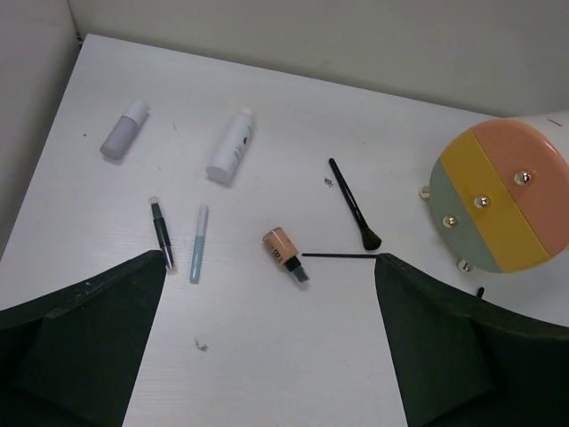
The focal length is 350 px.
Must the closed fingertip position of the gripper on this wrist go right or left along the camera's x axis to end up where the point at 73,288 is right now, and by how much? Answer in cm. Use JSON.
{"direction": "left", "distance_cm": 5.5}

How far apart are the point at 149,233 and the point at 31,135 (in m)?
0.252

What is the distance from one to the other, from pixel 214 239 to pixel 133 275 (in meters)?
0.436

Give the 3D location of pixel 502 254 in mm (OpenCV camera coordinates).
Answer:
(336, 54, 522)

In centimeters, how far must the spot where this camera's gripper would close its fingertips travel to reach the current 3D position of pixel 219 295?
38.9

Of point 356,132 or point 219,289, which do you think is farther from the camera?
point 356,132

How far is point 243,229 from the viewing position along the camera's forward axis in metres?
0.569

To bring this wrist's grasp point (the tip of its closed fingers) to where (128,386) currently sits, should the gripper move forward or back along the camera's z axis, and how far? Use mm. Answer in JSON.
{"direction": "back", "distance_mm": 33}

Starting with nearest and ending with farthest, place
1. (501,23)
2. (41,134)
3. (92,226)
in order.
(92,226), (41,134), (501,23)

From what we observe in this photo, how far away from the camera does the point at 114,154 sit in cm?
56.5

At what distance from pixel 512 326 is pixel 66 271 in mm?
542

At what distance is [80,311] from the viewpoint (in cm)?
8.8

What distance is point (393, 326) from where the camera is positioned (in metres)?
0.125

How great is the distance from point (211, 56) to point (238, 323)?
535 millimetres

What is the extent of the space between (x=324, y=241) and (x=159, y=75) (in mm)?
446

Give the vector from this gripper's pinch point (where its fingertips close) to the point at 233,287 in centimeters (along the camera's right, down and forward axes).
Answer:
(-6.7, 8.7, 37.7)

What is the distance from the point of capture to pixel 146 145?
1.947 ft

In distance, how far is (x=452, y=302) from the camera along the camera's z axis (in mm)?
90

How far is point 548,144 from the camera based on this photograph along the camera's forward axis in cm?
44.1

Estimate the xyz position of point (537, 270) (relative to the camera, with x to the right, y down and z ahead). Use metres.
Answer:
(0.498, 0.101, 0.667)

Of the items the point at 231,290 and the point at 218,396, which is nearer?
the point at 218,396

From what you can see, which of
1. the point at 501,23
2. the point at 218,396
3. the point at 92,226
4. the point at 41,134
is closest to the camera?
the point at 218,396

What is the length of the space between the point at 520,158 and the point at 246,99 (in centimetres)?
47.6

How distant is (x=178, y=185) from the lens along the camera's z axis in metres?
0.577

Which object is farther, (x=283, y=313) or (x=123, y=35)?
(x=123, y=35)

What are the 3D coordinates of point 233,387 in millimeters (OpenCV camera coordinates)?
(-65, 228, 469)

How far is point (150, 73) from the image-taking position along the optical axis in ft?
2.162
